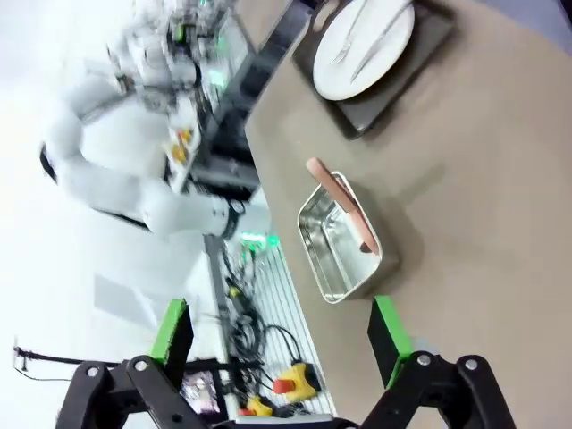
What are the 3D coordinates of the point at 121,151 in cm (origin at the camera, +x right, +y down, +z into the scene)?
(-184.7, -77.6, 326.2)

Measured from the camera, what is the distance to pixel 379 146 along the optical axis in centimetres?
49.9

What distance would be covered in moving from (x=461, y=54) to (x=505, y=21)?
0.296ft

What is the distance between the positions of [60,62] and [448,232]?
4569 millimetres

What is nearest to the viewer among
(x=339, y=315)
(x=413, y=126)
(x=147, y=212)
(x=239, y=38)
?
(x=413, y=126)

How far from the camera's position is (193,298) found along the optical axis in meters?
1.389

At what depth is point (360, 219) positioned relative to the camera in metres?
0.425

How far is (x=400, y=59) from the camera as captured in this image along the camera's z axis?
18.78 inches

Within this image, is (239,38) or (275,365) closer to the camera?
(275,365)

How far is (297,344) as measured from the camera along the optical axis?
0.810 m

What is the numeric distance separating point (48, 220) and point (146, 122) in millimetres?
1638

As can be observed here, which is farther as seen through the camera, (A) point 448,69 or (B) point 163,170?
(B) point 163,170

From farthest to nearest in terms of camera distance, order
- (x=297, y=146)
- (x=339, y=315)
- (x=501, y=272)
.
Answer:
(x=297, y=146) → (x=339, y=315) → (x=501, y=272)

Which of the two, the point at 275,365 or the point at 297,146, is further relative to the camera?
the point at 275,365

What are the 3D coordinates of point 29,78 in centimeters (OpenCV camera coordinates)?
(-335.5, -186.2, 297.0)

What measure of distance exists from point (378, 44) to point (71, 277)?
105.99 inches

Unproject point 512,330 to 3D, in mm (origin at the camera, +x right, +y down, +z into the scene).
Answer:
(244, 118, 278)

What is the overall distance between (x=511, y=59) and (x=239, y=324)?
103.7cm

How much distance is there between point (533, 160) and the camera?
0.288 metres

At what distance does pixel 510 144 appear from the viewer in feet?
1.031

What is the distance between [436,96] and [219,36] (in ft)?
7.704

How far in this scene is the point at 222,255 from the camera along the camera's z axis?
50.76 inches

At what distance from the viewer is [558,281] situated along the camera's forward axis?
245 millimetres
